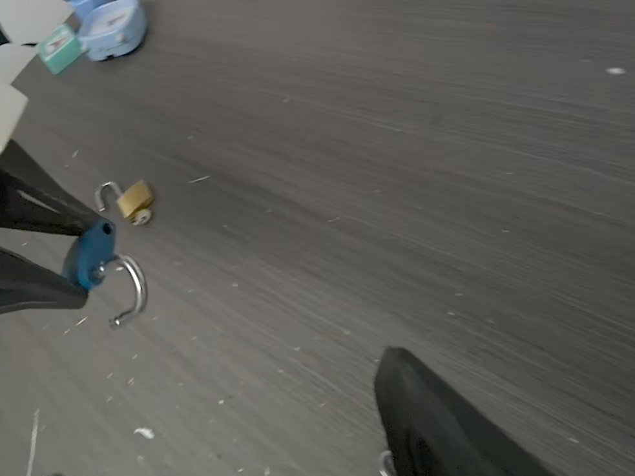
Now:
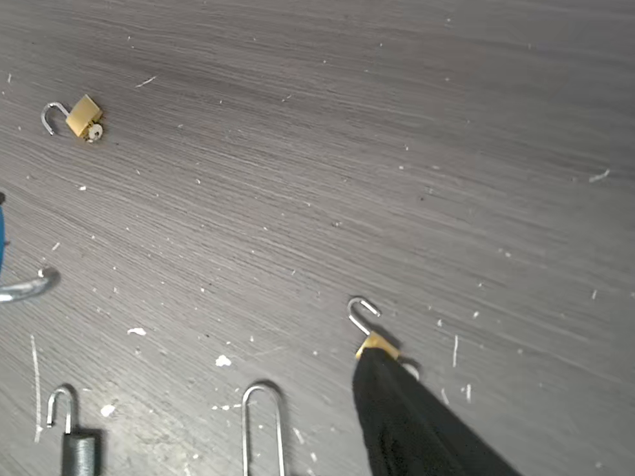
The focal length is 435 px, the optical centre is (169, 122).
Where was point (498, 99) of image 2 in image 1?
[561, 261]
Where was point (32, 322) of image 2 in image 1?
[40, 396]
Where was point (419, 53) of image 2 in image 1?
[476, 200]
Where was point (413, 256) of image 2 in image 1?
hidden
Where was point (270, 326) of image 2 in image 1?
[289, 462]
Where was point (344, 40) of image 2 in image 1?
[398, 174]
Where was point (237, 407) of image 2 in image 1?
out of view
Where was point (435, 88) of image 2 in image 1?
[492, 237]
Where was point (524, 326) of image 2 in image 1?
out of view
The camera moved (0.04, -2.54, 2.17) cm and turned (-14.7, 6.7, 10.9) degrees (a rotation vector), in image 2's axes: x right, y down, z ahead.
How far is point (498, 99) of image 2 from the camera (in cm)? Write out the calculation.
Match in image 1: (561, 261)
Lens distortion: small, but non-square pixels can throw off triangulation
Estimated depth: about 30.9 cm
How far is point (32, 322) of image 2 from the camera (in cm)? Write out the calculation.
Match in image 1: (40, 396)
Lens distortion: small, but non-square pixels can throw off triangulation
Estimated depth: about 40.5 cm
